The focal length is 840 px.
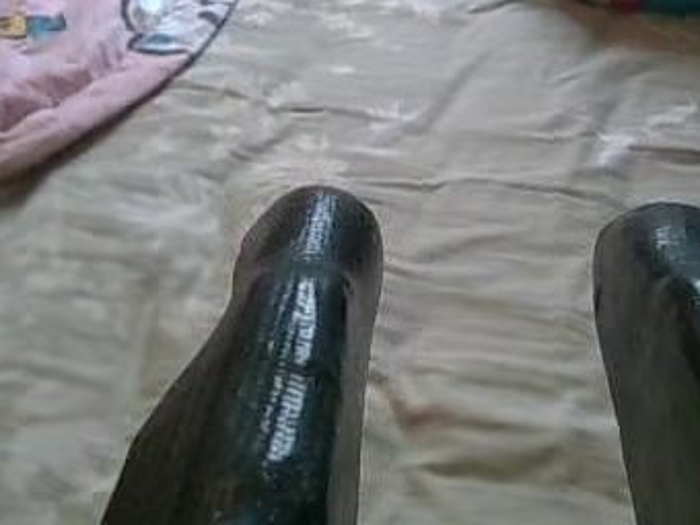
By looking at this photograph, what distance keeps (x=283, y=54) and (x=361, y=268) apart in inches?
27.93

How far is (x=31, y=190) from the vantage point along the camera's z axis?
1.974 feet

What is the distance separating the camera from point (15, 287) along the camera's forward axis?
20.79 inches

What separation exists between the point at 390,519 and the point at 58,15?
57.9 centimetres

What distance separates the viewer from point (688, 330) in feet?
0.23

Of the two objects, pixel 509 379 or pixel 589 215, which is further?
pixel 589 215

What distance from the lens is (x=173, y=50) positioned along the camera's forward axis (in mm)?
746

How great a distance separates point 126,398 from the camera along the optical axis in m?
0.47

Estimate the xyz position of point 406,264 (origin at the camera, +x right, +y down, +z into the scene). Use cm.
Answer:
(3.8, 0.1, 55.5)

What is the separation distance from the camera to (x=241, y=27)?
31.49 inches

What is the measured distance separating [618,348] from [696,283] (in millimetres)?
23

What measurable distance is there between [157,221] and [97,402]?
15.8cm

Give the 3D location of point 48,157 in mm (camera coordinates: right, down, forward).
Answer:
(-223, -79, 624)

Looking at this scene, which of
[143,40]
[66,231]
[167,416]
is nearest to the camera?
[167,416]

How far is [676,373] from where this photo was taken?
72 millimetres

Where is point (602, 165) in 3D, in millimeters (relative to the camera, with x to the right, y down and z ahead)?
(204, -78, 649)

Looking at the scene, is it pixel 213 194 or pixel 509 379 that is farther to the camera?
pixel 213 194

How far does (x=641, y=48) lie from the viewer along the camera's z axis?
31.38 inches

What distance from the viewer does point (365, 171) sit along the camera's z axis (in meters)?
0.64

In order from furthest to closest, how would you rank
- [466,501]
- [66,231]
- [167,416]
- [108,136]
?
[108,136] → [66,231] → [466,501] → [167,416]

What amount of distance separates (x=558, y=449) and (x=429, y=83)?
40.4 cm

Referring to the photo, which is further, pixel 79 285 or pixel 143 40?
pixel 143 40

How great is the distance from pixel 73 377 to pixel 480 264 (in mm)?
262
